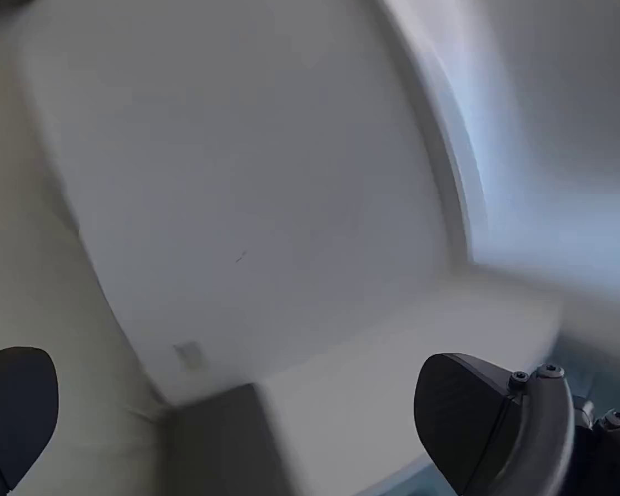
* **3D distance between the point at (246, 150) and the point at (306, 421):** 1.2 m
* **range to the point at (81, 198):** 1.1 m
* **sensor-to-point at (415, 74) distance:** 1.5 m
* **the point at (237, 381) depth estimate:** 1.5 m
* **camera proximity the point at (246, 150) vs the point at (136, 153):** the point at (136, 153)
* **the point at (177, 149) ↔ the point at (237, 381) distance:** 1.2 m
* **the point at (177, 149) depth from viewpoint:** 1.2 m
